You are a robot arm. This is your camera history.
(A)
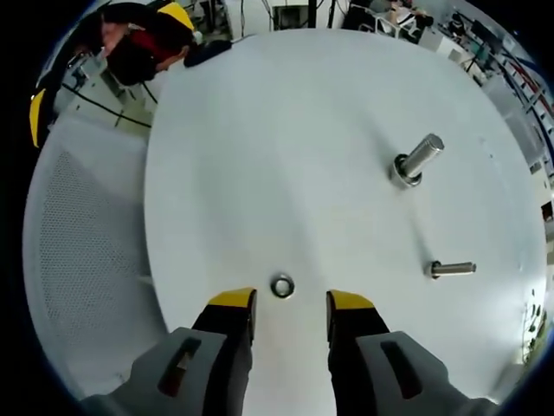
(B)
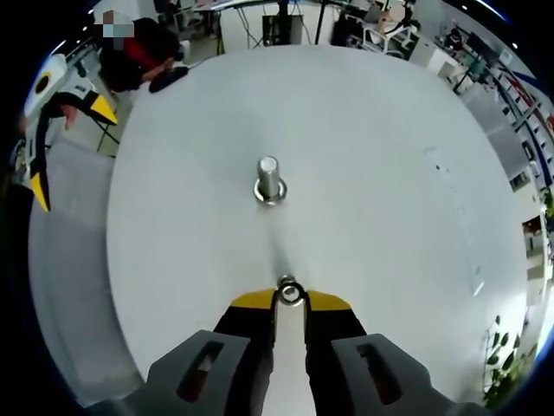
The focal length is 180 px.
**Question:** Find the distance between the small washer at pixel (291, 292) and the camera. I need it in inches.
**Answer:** 5.0 inches

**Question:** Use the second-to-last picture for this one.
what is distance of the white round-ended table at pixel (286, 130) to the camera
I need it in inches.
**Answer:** 7.2 inches

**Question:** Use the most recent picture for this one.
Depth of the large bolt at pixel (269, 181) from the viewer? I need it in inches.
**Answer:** 6.5 inches

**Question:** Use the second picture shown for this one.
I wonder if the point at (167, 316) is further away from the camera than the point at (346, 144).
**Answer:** no

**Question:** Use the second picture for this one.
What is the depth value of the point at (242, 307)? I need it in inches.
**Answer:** 3.1 inches

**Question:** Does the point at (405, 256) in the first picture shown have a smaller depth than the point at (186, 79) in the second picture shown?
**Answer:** yes

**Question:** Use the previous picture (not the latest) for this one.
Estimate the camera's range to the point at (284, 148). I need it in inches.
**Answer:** 6.9 inches

